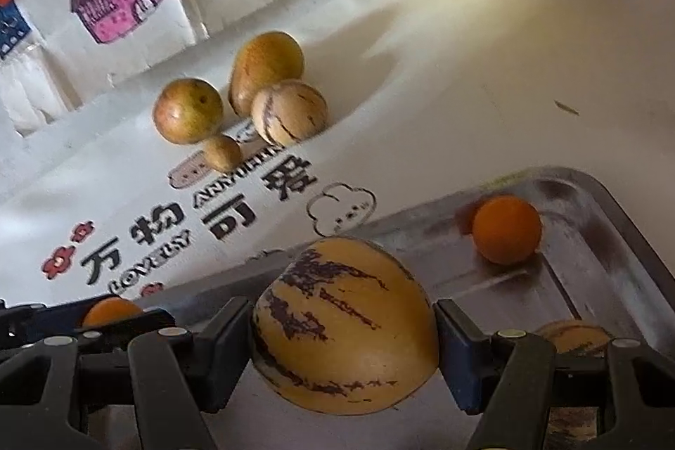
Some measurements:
[request] To tow the orange fruit at column 506, row 235 further from the centre of the photo, which side of it should the rope be tied to, right or left?
(A) right
(B) left
[reply] (A) right
[request] Would the orange fruit at column 506, row 235 need a longer hook than the yellow fruit at column 342, row 330 to pull it in to the camera?
(A) no
(B) yes
[reply] (B) yes
[request] Seen from the camera, does reaching the orange fruit at column 506, row 235 from its left put the hand between the yellow fruit at column 342, row 330 and the orange fruit at column 506, row 235?
(A) no
(B) yes
[reply] (B) yes
